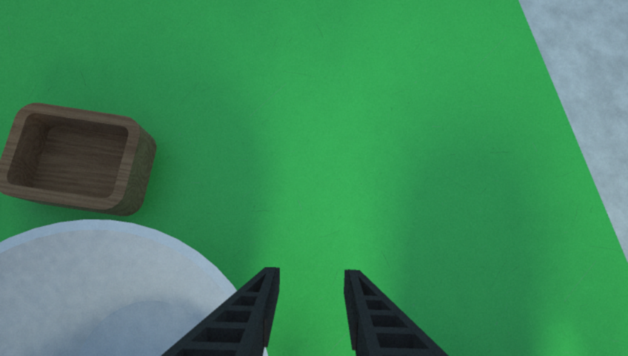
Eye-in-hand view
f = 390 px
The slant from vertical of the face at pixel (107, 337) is 90 deg.
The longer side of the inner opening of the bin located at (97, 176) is 6.2 centimetres.
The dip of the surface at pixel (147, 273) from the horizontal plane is 62 deg.
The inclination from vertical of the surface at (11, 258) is 10 deg.
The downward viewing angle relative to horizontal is 77 deg.
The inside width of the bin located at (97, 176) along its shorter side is 4.5 centimetres.
